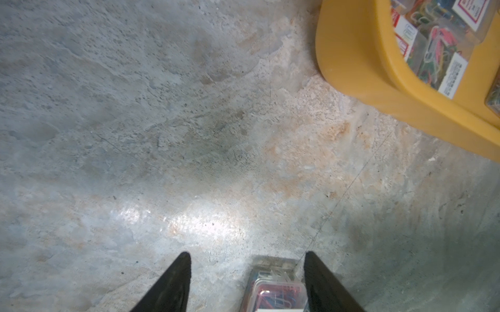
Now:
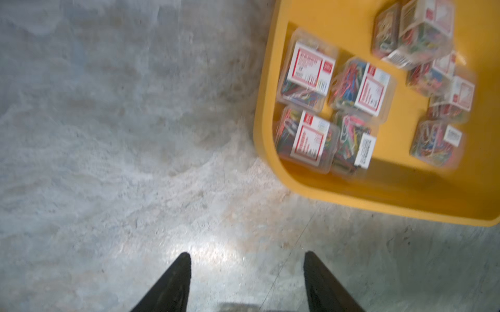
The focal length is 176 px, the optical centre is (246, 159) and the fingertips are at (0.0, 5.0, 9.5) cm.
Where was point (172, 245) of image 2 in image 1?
[202, 176]
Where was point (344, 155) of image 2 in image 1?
[425, 80]
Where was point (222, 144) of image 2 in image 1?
[271, 49]
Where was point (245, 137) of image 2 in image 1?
[300, 45]
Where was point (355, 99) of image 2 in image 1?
[454, 1]
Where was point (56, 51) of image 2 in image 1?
out of view
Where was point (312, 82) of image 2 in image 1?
out of view
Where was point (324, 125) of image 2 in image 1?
[410, 31]
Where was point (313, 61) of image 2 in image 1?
out of view
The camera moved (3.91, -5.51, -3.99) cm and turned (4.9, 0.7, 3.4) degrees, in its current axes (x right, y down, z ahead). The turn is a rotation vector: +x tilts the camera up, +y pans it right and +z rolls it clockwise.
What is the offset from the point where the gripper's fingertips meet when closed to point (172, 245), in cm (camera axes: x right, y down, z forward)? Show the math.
In image 1: (202, 176)
Lens distortion: small, but non-square pixels can throw off triangulation
Depth ≈ 17.8 cm
Right of the camera ≈ -7.5 cm
Down from the camera ≈ 8.1 cm
From the fingertips = (right, down, depth) − fingertips = (-7.5, 8.1, 17.8) − (0.0, 5.0, 9.5) = (-7.5, 3.1, 8.3) cm
Between the fingers? no
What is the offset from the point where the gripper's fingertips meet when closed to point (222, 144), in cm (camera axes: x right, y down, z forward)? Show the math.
In image 1: (271, 49)
Lens distortion: small
With the camera's turn undone = (271, 49) rotated by (-4.9, -0.7, -3.4) degrees = (262, 68)
Disparity in y = 68 − 144 = -76 px
Pixels from centre = 68 − 159 = -91 px
Depth = (focal length × move down − pixels from centre × move ahead) / disparity = (176 × (-5.51) − (-91) × (-3.99)) / (-76) = (-969.76 − 363.09) / (-76) = -1332.85 / (-76) = 17.5 cm
Right of the camera = (x − centre x) × depth / focal length = (222 − 246) × 17.5 / 176 = -2.4 cm
Down from the camera = (y − centre y) × depth / focal length = (144 − 159) × 17.5 / 176 = -1.5 cm
From the fingertips = (right, down, depth) − fingertips = (-2.4, -1.5, 17.5) − (0.0, 5.0, 9.5) = (-2.4, -6.5, 8.0) cm
Between the fingers? no
